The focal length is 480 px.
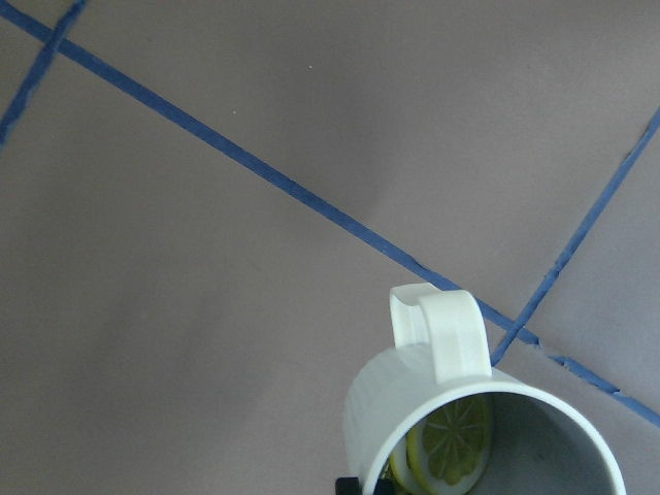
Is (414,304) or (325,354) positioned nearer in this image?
(414,304)

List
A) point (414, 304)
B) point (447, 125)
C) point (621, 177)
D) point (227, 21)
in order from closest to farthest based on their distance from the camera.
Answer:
point (414, 304)
point (227, 21)
point (447, 125)
point (621, 177)

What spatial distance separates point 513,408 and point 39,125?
13.12 inches

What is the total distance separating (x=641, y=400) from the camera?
432 mm

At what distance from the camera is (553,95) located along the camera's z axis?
1.193 ft

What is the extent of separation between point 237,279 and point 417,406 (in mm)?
214

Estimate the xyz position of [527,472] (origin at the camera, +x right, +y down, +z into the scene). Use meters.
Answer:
(0.087, 0.099, 0.212)

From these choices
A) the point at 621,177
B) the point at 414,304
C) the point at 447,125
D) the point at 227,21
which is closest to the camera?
the point at 414,304

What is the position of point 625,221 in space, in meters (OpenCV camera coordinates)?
(0.243, -0.024, 0.394)

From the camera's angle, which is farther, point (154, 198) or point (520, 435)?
point (154, 198)

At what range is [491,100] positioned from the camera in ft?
1.175

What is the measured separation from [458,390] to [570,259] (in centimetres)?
26.6

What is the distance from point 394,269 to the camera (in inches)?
14.71

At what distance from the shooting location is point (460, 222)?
1.225 feet

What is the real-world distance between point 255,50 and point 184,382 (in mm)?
249

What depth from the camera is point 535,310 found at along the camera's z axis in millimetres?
398

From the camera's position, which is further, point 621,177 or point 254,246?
point 621,177

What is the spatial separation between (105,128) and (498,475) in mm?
314

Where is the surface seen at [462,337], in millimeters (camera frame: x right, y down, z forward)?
(49, 33, 179)

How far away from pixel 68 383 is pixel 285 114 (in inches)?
9.98

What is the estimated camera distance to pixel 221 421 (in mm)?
378

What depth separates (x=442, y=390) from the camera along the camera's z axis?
178 millimetres

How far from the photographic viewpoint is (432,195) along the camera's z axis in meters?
0.366
